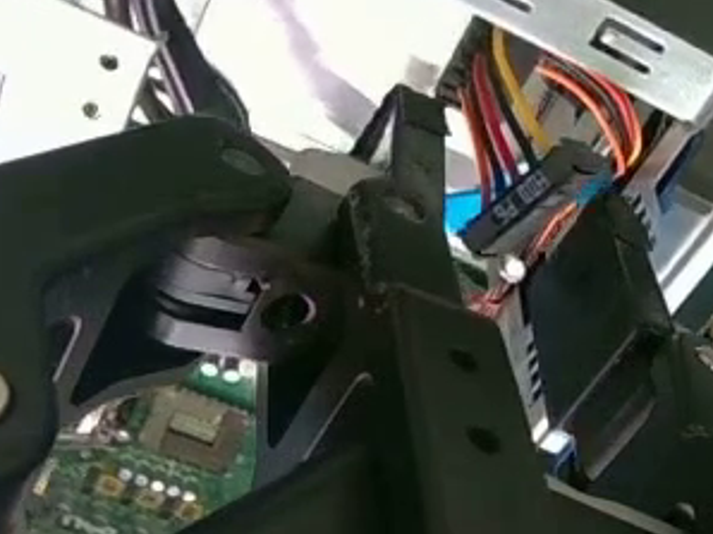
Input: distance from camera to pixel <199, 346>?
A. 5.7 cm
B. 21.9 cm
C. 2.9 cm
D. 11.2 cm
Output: D
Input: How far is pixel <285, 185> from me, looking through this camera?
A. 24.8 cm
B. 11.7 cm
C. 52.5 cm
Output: B
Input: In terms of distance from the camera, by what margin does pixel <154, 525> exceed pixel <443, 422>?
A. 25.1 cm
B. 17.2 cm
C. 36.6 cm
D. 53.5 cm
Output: C
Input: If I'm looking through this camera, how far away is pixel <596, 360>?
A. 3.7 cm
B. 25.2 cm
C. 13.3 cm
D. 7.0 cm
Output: C
